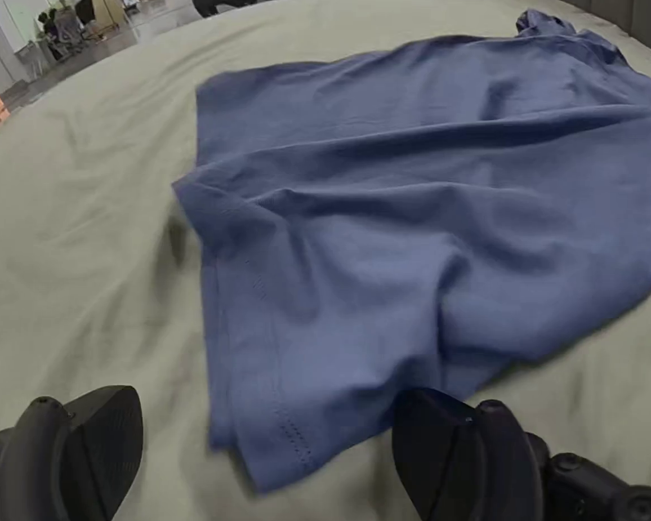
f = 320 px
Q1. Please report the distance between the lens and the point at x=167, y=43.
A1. Roughly 52.3 cm from the viewpoint.

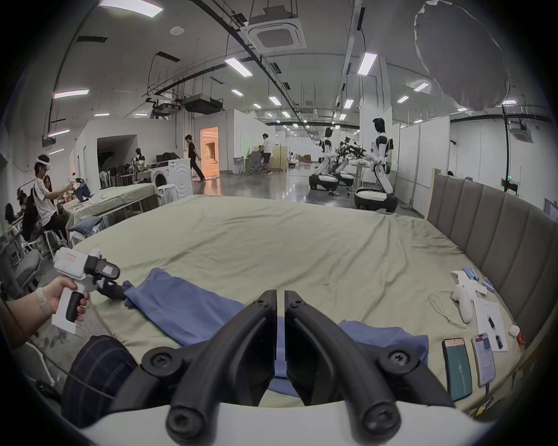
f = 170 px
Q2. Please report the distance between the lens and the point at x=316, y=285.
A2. Roughly 40.1 cm from the viewpoint.

